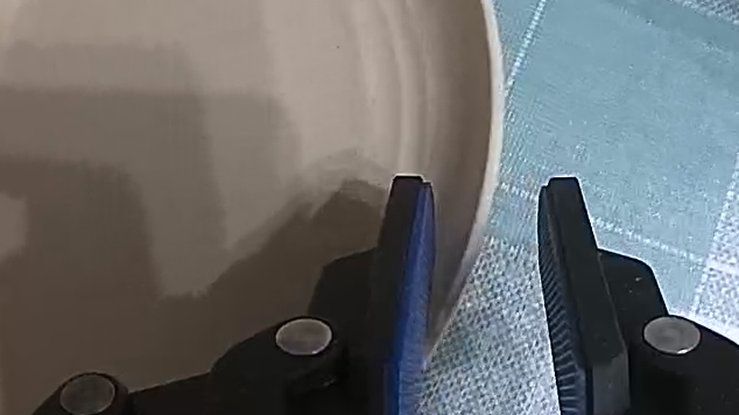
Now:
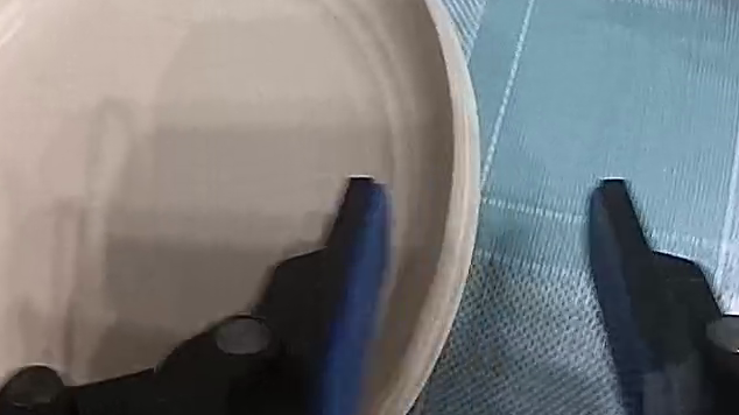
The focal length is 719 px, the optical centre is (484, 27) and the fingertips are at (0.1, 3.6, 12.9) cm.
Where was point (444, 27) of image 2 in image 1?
out of view
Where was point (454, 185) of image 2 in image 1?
[485, 173]
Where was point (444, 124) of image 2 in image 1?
[470, 99]
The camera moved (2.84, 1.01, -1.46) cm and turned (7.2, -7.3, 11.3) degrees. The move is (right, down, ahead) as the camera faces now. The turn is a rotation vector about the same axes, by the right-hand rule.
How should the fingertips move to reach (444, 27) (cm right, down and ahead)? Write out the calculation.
Match in image 1: out of view, so can't triangulate
Estimated depth ≈ 16.3 cm
Right of the camera = (x − centre x) × depth ÷ focal length = (444 − 484) × 16.3 ÷ 719 = -0.9 cm
Down from the camera = (y − centre y) × depth ÷ focal length = (27 − 27) × 16.3 ÷ 719 = 0.0 cm
Offset = (right, down, depth) − fingertips = (-0.9, 0.0, 16.3) − (0.1, 3.6, 12.9) = (-1.0, -3.6, 3.4) cm
Is that point where the fingertips would close? no
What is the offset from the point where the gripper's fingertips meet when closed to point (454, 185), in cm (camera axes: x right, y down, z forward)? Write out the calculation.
Match in image 1: (485, 173)
Lens distortion: small
With the camera's turn undone = (485, 173) rotated by (-7.2, 7.3, -11.3) degrees = (618, 259)
Parallax in x = 618 − 454 = 164 px
Pixels from centre = 618 − 484 = 134 px
Depth = (focal length × move right − pixels from centre × move ahead) ÷ parallax = (719 × 2.84 − 134 × (-1.46)) ÷ 164 = (2041.96 − (-195.64)) ÷ 164 = 2237.6 ÷ 164 = 13.6 cm
Right of the camera = (x − centre x) × depth ÷ focal length = (454 − 484) × 13.6 ÷ 719 = -0.6 cm
Down from the camera = (y − centre y) × depth ÷ focal length = (185 − 27) × 13.6 ÷ 719 = 3.0 cm
Offset = (right, down, depth) − fingertips = (-0.6, 3.0, 13.6) − (0.1, 3.6, 12.9) = (-0.7, -0.6, 0.7) cm
Is that point where the fingertips would close? maybe
